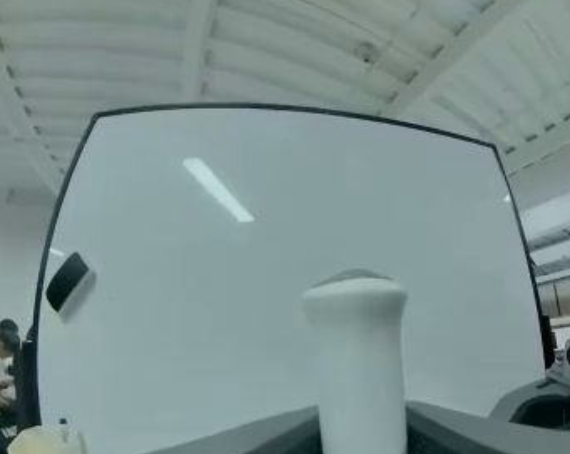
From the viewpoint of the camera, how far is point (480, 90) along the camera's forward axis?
1.558 metres

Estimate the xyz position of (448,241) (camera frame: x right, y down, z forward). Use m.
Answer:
(0.370, 0.024, 0.495)

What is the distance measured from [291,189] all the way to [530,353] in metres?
0.704

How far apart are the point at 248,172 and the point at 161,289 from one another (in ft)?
0.938

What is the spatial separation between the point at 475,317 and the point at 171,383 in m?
0.620

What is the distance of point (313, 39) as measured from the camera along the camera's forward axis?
151.9 centimetres

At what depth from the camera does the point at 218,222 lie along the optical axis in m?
0.509

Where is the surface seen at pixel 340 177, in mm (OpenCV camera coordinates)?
(119, -112, 556)

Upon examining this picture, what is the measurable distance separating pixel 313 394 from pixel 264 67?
78.78 inches

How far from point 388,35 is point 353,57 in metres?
0.282

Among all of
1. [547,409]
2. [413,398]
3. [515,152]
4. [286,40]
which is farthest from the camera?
[515,152]

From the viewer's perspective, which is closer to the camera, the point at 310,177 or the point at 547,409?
the point at 547,409

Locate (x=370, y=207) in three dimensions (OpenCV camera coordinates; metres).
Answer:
(0.180, -0.045, 0.526)

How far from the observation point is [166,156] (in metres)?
0.578

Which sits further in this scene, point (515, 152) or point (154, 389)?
point (515, 152)

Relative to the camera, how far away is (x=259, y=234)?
499mm

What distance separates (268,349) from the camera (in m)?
0.412

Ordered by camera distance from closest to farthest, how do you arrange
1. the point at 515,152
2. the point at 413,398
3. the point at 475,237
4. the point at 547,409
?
the point at 547,409, the point at 413,398, the point at 475,237, the point at 515,152

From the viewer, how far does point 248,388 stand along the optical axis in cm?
38.6

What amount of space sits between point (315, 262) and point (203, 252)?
210mm

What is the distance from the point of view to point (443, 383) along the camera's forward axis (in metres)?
0.366

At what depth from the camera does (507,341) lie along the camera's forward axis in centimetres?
39.0

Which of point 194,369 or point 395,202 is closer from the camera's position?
point 194,369
